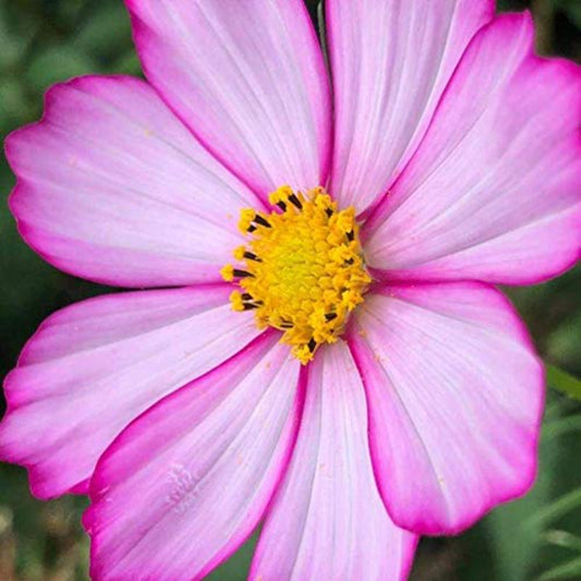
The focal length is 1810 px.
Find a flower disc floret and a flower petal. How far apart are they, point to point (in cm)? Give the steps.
Flower disc floret: pixel (300, 269), depth ~ 21.5 cm
Flower petal: pixel (448, 402), depth ~ 19.7 cm
Difference in the image plane ~ 2.2 cm
Depth difference = 21.5 - 19.7 = 1.8 cm
Distance = sqrt(difference in the image plane**2 + depth difference**2) = sqrt(2.2**2 + 1.8**2) = 2.8 cm
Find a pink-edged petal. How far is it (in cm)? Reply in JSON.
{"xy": [122, 188], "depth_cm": 22.5}
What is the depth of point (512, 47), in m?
0.19
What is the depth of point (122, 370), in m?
0.22
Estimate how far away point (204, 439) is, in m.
0.22
